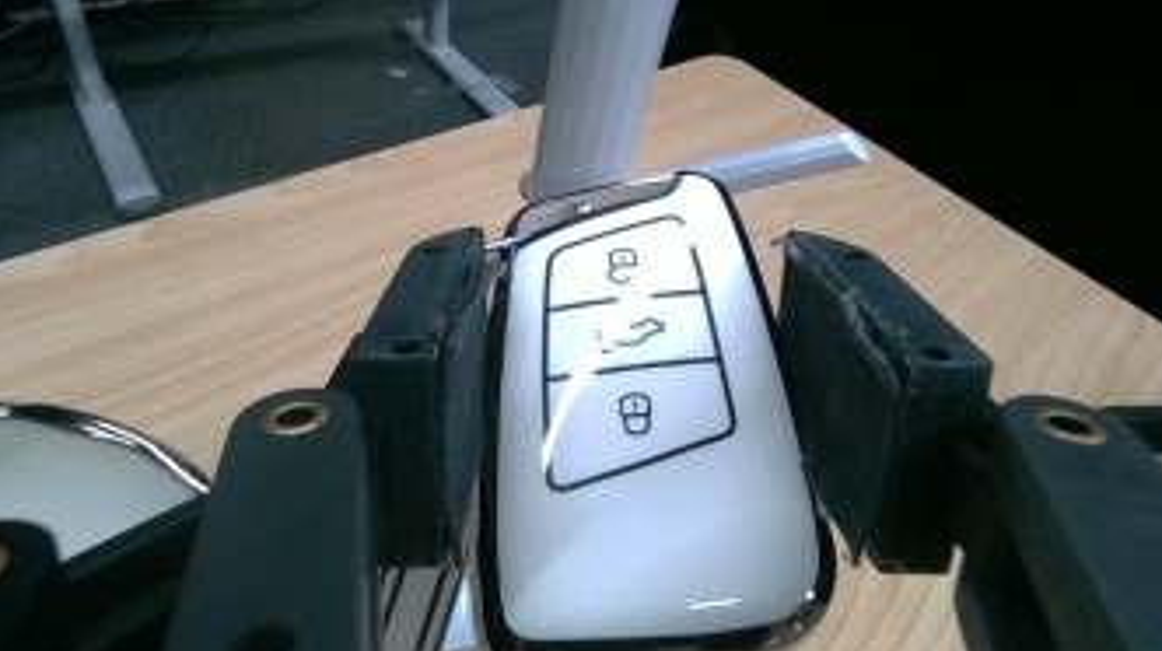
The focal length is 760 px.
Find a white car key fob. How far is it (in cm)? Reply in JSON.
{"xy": [656, 544], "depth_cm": 8.1}
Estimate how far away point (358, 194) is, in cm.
44.4
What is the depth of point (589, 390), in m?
0.093
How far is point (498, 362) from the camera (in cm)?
9.7
